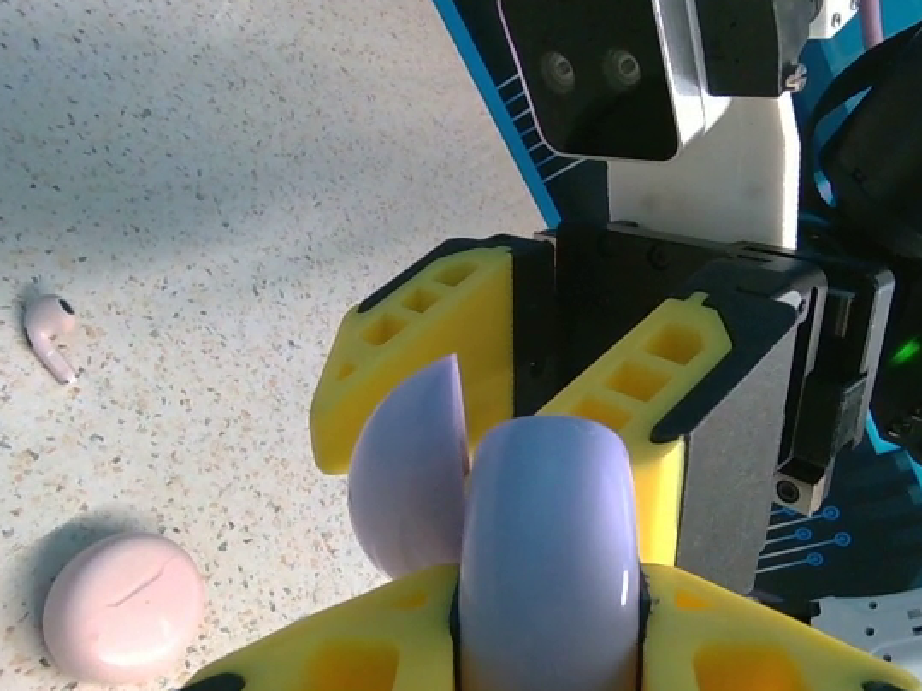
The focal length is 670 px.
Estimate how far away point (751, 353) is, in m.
0.11
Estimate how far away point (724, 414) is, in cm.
10.7
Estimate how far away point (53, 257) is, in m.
0.26
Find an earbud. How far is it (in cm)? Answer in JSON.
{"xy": [48, 317], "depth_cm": 23.7}
